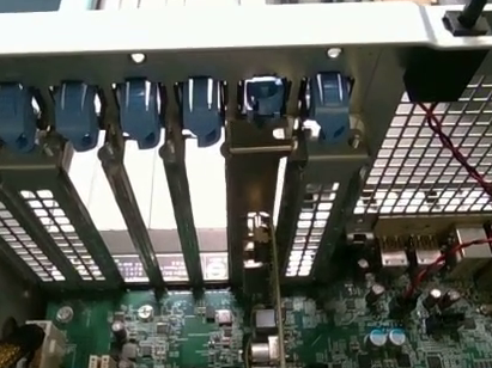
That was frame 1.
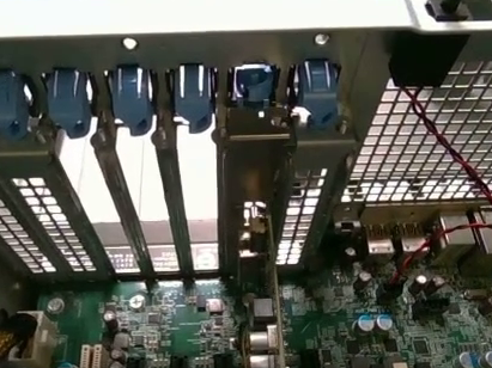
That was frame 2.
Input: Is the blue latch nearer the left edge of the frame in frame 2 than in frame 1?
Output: no
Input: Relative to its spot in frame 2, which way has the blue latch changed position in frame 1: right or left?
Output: left
